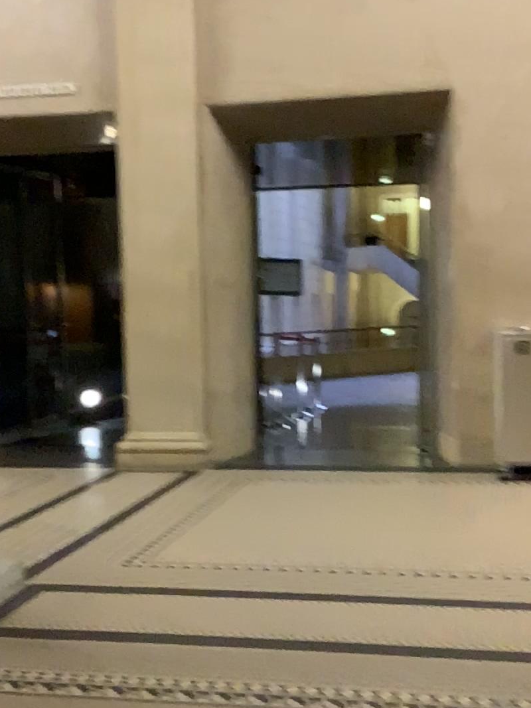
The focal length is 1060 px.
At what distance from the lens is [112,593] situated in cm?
465

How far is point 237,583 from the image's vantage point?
4.78 metres

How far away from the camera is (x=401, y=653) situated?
387 cm

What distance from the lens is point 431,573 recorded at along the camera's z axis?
4793mm
